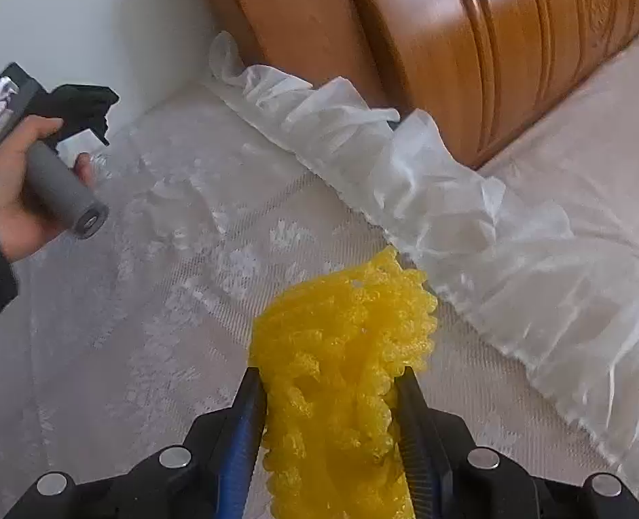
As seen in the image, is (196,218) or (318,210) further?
(196,218)

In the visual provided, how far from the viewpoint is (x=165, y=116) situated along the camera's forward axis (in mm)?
456

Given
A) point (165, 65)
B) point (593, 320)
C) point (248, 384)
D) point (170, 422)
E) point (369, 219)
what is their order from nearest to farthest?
point (248, 384), point (593, 320), point (170, 422), point (369, 219), point (165, 65)

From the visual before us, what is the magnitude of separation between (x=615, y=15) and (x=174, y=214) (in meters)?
1.056

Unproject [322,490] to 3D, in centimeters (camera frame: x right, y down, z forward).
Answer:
(0.1, 6.1, 10.0)

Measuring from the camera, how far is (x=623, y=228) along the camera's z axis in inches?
21.89

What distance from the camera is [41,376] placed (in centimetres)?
28.0

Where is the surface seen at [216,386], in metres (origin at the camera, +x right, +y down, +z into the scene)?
(-0.063, 0.077, 0.243)

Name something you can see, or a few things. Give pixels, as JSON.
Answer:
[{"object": "yellow foam net", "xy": [343, 372]}, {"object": "lace cloth", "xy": [125, 338]}]

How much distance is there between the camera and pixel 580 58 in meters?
0.701

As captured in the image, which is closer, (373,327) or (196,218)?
(373,327)

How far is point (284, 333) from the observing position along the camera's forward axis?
0.124m

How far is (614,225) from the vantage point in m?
0.562

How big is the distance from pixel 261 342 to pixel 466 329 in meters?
0.142

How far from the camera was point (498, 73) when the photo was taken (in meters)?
0.567

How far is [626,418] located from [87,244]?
1.427 feet

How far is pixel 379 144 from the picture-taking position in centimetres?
30.2

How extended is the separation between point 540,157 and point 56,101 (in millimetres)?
730
